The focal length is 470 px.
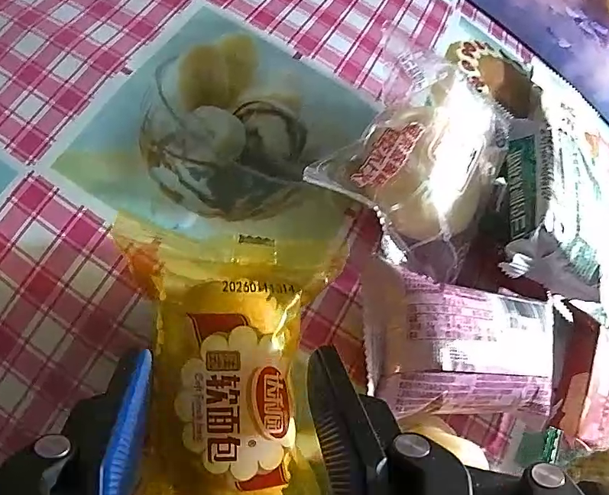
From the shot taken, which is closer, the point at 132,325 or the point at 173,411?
the point at 173,411

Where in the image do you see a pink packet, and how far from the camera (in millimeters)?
(465, 356), 159 millimeters

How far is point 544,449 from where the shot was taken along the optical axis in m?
0.203

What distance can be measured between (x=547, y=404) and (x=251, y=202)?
0.521ft

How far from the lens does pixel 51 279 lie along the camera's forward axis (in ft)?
0.518

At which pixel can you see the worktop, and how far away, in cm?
(45, 35), 18.6 cm

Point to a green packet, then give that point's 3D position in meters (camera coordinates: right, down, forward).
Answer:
[545, 203], at (0.101, -0.017, 0.177)

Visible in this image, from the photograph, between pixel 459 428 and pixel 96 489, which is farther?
pixel 459 428

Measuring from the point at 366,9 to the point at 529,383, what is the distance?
21.8 centimetres

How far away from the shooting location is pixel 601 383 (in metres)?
0.197

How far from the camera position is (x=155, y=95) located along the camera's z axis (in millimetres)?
194

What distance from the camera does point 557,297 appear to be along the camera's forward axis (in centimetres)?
23.1

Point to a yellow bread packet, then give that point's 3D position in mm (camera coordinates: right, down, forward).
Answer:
[238, 402], at (-16, 40, 116)

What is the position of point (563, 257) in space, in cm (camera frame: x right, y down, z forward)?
(11.3, 0.5, 18.2)

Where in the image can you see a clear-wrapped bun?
(419,165)

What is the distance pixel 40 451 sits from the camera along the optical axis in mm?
68

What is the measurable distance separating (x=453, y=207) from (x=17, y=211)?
176 millimetres

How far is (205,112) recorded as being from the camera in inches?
7.84

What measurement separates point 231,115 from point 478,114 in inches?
4.33

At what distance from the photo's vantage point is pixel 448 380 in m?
0.156

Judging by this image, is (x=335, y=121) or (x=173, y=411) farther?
(x=335, y=121)

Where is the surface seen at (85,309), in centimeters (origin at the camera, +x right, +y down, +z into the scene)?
(-8.1, 2.4, 15.9)
